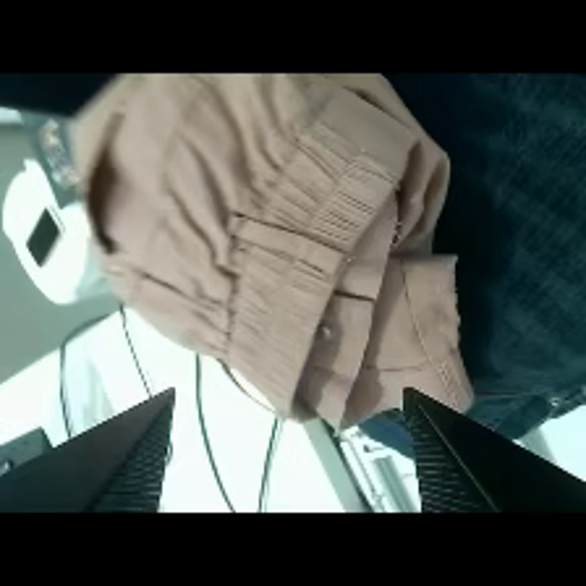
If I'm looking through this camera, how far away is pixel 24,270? 81.0 cm
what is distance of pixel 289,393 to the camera 29.2 cm
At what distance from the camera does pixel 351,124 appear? 23.2 cm
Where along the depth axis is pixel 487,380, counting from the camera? 32.5 cm
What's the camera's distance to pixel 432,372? 29.5 cm
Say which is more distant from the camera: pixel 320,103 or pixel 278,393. pixel 278,393
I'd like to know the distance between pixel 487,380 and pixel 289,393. 10.9 cm
